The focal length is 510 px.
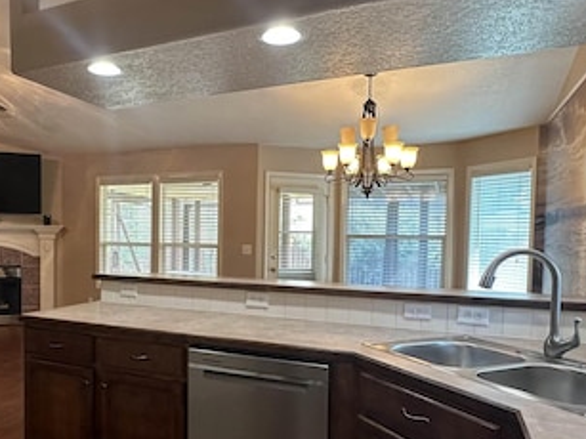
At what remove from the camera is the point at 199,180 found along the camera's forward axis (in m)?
6.53

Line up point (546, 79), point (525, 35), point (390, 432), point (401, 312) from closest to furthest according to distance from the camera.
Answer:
point (390, 432) → point (525, 35) → point (401, 312) → point (546, 79)

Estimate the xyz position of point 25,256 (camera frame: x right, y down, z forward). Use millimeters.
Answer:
(-3828, 535, 6687)

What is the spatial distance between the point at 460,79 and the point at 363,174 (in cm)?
105

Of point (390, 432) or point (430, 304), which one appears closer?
point (390, 432)

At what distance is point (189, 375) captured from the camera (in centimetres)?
208

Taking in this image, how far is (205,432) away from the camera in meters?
2.04

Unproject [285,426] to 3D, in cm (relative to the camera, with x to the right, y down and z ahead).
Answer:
(-4, 81, 193)

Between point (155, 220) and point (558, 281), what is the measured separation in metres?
5.56

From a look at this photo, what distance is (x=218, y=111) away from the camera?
516 cm

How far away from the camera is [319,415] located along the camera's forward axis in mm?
1891

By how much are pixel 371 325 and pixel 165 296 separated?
1223mm

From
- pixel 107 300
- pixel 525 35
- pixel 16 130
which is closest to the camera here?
pixel 525 35

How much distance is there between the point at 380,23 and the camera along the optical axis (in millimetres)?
1828

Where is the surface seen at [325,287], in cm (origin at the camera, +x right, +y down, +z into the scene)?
(14, 35, 259)

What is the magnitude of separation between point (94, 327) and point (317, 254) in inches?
172

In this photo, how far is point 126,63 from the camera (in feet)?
6.97

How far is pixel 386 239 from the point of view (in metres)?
6.41

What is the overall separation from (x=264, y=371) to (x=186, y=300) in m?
1.05

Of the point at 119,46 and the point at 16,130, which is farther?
the point at 16,130

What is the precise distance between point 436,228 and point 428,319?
4011mm

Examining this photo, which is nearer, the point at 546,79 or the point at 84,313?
the point at 84,313

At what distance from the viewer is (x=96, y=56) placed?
2.04 metres
